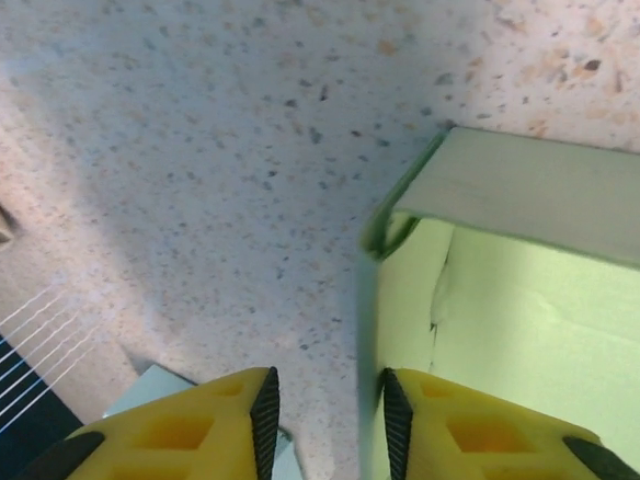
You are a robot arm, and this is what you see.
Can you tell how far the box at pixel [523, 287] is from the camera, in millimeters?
105
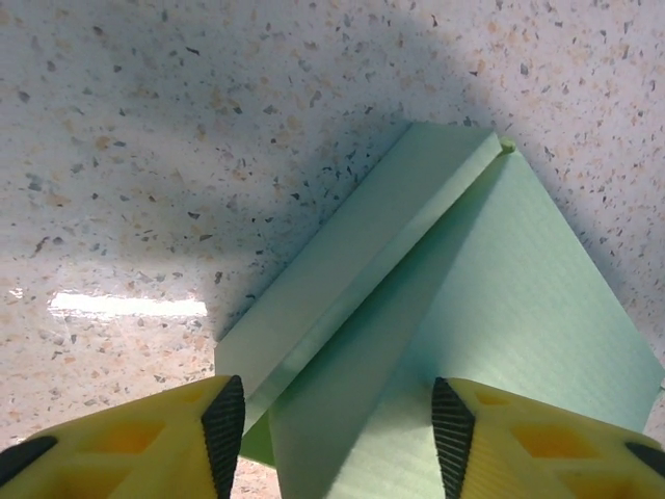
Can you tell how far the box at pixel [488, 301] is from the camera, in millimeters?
101
